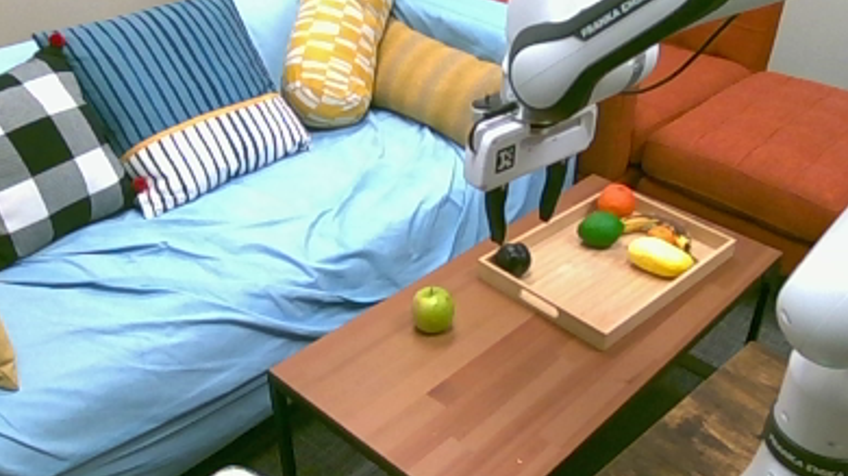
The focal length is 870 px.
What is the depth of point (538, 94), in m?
0.87
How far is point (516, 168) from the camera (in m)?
1.05
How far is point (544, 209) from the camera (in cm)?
116.6
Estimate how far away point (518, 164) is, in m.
1.05
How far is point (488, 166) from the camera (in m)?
1.02
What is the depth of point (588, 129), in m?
1.11
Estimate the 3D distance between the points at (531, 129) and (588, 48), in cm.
21.5
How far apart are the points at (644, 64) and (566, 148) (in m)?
0.20
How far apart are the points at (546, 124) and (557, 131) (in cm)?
4.8
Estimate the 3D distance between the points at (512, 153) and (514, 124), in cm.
3.6
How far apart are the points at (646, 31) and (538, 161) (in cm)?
30.9
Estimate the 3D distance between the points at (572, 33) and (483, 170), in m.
0.23
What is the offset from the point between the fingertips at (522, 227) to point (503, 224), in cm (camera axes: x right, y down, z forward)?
-3.0, 0.0, -5.0
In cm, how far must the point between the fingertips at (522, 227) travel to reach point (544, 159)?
10.8
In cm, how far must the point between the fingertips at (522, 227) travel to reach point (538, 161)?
10.8
